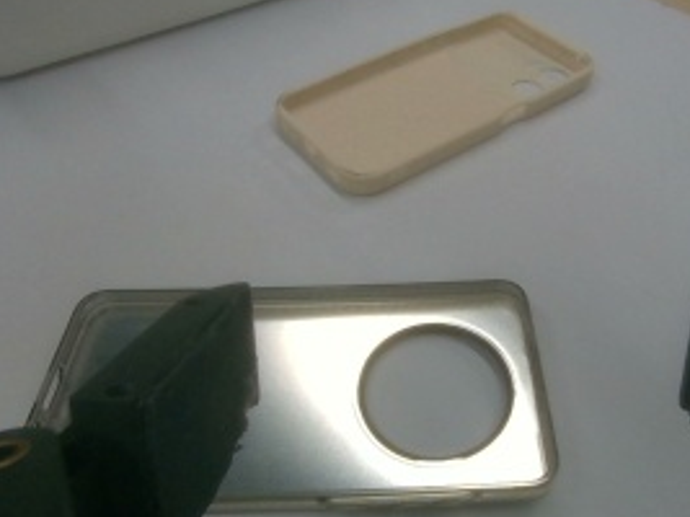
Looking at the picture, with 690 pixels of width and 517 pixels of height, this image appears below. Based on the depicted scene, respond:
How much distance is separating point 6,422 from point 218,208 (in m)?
0.112

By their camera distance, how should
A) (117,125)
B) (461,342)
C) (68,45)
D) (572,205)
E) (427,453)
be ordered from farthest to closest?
(68,45), (117,125), (572,205), (461,342), (427,453)

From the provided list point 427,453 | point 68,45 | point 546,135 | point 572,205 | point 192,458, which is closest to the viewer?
point 192,458

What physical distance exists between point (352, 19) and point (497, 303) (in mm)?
228

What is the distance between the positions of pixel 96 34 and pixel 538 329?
286mm

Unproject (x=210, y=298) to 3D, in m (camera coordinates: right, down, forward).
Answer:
(-0.021, 0.006, 0.092)

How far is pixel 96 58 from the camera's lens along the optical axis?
34.0 centimetres

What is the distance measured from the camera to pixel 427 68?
1.054 ft

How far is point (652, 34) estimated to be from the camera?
0.339 metres

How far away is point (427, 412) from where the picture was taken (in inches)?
7.46

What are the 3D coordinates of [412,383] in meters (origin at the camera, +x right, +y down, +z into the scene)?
(0.024, 0.044, 0.197)

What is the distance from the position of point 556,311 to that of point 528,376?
3.2cm

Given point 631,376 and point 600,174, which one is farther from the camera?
point 600,174

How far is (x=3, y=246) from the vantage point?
0.251 m

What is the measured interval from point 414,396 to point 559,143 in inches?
6.23

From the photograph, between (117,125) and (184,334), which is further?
(117,125)

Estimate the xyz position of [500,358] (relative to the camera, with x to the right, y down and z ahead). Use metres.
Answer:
(0.057, 0.037, 0.200)

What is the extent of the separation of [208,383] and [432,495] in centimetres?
11.5

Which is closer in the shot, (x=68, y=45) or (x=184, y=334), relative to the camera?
(x=184, y=334)

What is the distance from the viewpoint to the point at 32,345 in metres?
0.219

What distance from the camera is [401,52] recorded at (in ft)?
1.056

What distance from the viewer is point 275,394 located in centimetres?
19.8

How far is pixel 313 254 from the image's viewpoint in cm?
23.8
